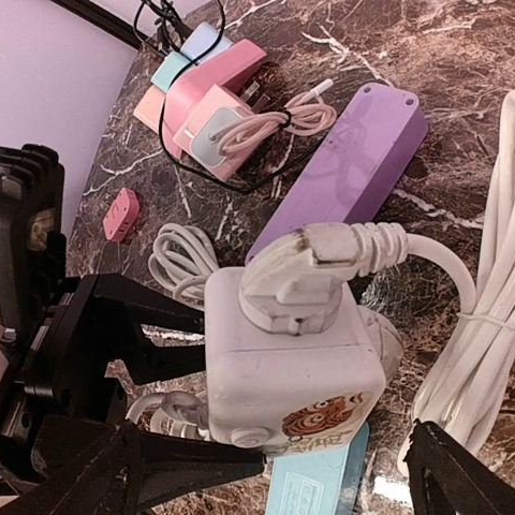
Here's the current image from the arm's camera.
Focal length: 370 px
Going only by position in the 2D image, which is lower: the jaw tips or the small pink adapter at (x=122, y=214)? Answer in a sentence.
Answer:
The jaw tips are lower in the 2D image.
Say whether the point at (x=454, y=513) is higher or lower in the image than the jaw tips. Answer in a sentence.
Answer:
In the image, the point at (x=454, y=513) appears lower than the jaw tips.
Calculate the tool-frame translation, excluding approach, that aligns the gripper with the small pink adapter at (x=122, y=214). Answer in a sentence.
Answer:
Move 20.0 centimeters to the left and 5.3 centimeters down.
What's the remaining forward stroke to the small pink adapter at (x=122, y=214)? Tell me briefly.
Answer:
Looks like 36.2 centimeters.
